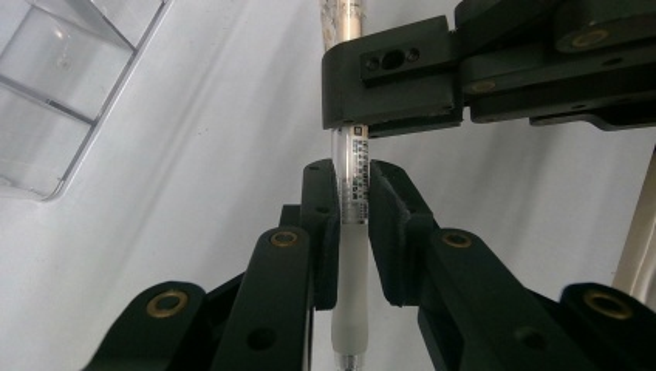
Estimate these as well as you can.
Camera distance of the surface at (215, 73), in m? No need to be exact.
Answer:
0.17 meters or so.
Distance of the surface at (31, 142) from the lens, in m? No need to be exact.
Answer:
Roughly 0.16 meters from the viewpoint.
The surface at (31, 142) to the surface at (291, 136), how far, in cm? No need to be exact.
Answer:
roughly 12 centimeters
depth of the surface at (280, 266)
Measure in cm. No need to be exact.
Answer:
Estimated at 7 centimeters.
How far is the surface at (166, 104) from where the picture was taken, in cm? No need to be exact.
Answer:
The camera is 17 centimeters from the surface at (166, 104).
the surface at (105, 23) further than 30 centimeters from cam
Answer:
no
